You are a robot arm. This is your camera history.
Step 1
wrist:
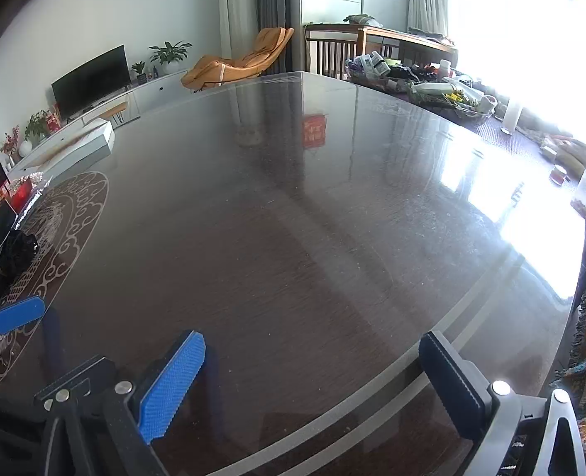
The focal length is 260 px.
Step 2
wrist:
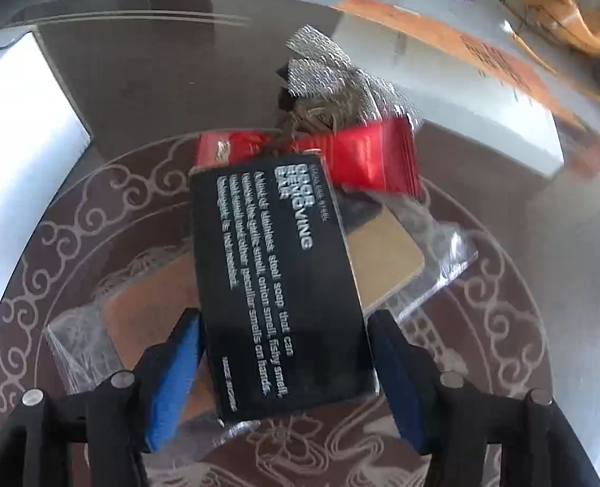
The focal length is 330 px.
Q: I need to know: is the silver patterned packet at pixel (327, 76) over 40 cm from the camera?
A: no
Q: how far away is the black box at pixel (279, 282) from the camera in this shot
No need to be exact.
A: about 11 cm
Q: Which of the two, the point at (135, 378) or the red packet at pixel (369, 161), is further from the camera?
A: the red packet at pixel (369, 161)
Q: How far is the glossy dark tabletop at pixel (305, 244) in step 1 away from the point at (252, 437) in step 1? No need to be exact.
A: about 11 cm
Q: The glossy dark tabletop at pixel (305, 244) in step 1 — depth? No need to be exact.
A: about 16 cm
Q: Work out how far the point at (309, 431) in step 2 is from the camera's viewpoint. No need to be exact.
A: about 13 cm
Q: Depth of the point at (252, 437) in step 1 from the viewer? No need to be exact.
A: about 8 cm
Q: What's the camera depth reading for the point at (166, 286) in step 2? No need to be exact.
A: about 15 cm
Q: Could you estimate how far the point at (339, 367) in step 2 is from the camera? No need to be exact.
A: about 10 cm
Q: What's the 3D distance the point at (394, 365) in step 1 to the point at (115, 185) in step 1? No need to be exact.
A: about 31 cm
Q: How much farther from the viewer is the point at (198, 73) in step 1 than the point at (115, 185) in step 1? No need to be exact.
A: about 133 cm
